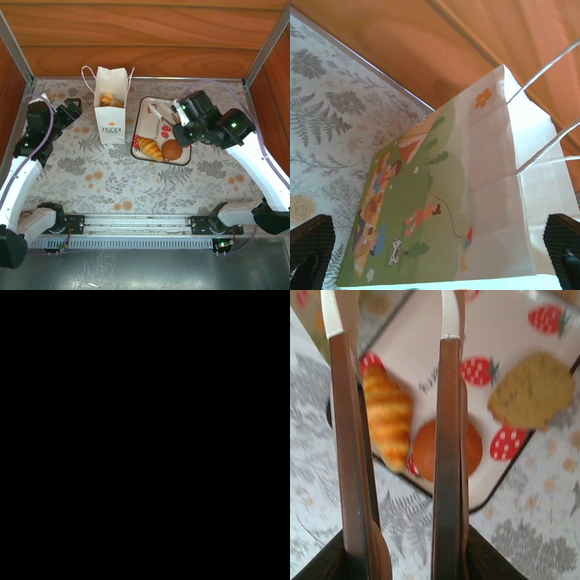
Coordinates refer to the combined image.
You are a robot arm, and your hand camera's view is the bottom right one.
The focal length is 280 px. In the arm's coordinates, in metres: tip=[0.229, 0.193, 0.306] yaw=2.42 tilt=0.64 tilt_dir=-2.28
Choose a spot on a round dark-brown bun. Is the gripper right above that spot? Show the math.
Round dark-brown bun: pixel (424, 450)
Where the gripper would land: (408, 503)
Offset right in the image: about 0.021 m
Offset up in the image: about 0.068 m
Image right, in the arm's axes = (cos(yaw), sin(yaw)) = (cos(2.42), sin(2.42)) = (-0.751, 0.661)
Image up, in the arm's axes = (-sin(yaw), cos(yaw)) = (-0.661, -0.751)
Move = offset right * image right + offset up * image up = 0.021 * (-0.751, 0.661) + 0.068 * (-0.661, -0.751) = (-0.061, -0.037) m
Goal = tip + move = (0.229, 0.193) + (-0.061, -0.037) = (0.168, 0.156) m
Length of the move = sqrt((-0.061)^2 + (-0.037)^2) = 0.071 m
Lined up (within 0.02 m)? 0.071 >= 0.02, so no
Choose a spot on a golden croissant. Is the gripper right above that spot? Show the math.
Golden croissant: pixel (385, 418)
Where the gripper would land: (408, 503)
Offset right in the image: about -0.026 m
Offset up in the image: about 0.109 m
Image right, in the arm's axes = (cos(yaw), sin(yaw)) = (cos(2.42), sin(2.42)) = (-0.751, 0.661)
Image up, in the arm's axes = (-sin(yaw), cos(yaw)) = (-0.661, -0.751)
Move = offset right * image right + offset up * image up = -0.026 * (-0.751, 0.661) + 0.109 * (-0.661, -0.751) = (-0.053, -0.099) m
Goal = tip + move = (0.229, 0.193) + (-0.053, -0.099) = (0.176, 0.094) m
Length of the move = sqrt((-0.053)^2 + (-0.099)^2) = 0.112 m
Lined up (within 0.02 m)? 0.112 >= 0.02, so no
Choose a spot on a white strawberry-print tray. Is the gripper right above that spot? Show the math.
White strawberry-print tray: pixel (506, 326)
Where the gripper would land: (408, 503)
Offset right in the image: about 0.154 m
Offset up in the image: about 0.262 m
Image right, in the arm's axes = (cos(yaw), sin(yaw)) = (cos(2.42), sin(2.42)) = (-0.751, 0.661)
Image up, in the arm's axes = (-sin(yaw), cos(yaw)) = (-0.661, -0.751)
Move = offset right * image right + offset up * image up = 0.154 * (-0.751, 0.661) + 0.262 * (-0.661, -0.751) = (-0.289, -0.095) m
Goal = tip + move = (0.229, 0.193) + (-0.289, -0.095) = (-0.060, 0.098) m
Length of the move = sqrt((-0.289)^2 + (-0.095)^2) = 0.304 m
Lined up (within 0.02 m)? 0.304 >= 0.02, so no
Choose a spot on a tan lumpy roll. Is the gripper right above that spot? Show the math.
Tan lumpy roll: pixel (530, 390)
Where the gripper would land: (408, 503)
Offset right in the image: about 0.170 m
Offset up in the image: about 0.149 m
Image right, in the arm's axes = (cos(yaw), sin(yaw)) = (cos(2.42), sin(2.42)) = (-0.751, 0.661)
Image up, in the arm's axes = (-sin(yaw), cos(yaw)) = (-0.661, -0.751)
Move = offset right * image right + offset up * image up = 0.170 * (-0.751, 0.661) + 0.149 * (-0.661, -0.751) = (-0.226, 0.000) m
Goal = tip + move = (0.229, 0.193) + (-0.226, 0.000) = (0.003, 0.193) m
Length of the move = sqrt((-0.226)^2 + 0.000^2) = 0.226 m
Lined up (within 0.02 m)? 0.226 >= 0.02, so no
